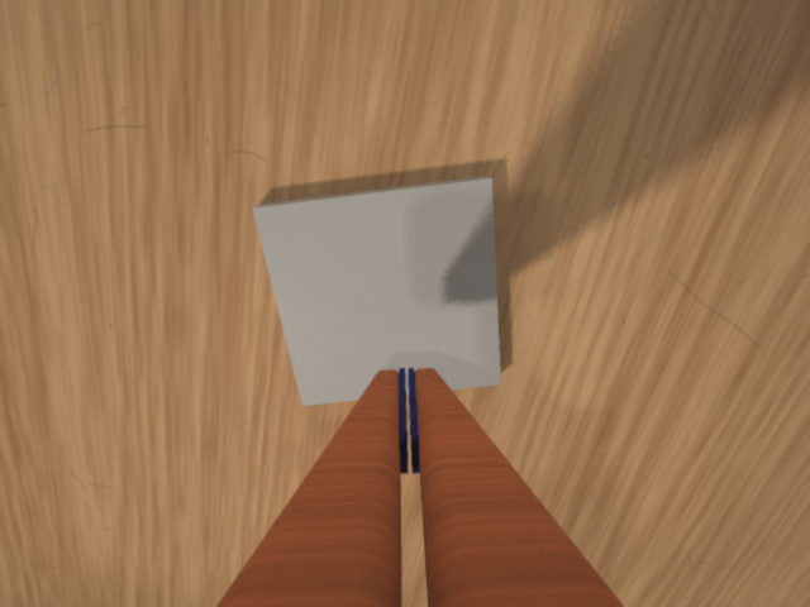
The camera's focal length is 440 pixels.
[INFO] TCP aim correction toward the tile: 0.6 centimeters to the left, 2.0 centimeters up
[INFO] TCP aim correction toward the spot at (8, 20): 9.3 centimeters to the left, 8.4 centimeters up
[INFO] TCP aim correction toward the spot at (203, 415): 6.8 centimeters to the left, 2.8 centimeters down
